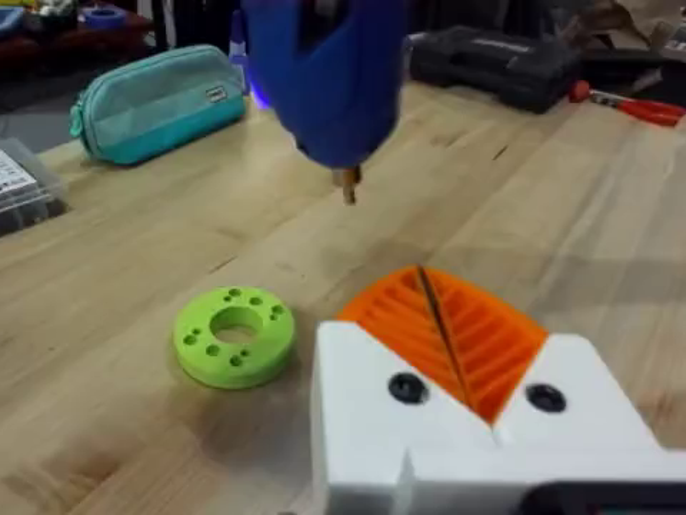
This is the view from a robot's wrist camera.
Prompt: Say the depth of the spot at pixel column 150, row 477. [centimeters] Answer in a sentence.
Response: The distance between the lens and the spot at pixel column 150, row 477 is 29.4 cm.

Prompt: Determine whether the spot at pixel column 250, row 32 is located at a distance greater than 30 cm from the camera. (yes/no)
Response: No.

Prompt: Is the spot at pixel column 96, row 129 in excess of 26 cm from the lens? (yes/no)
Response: Yes.

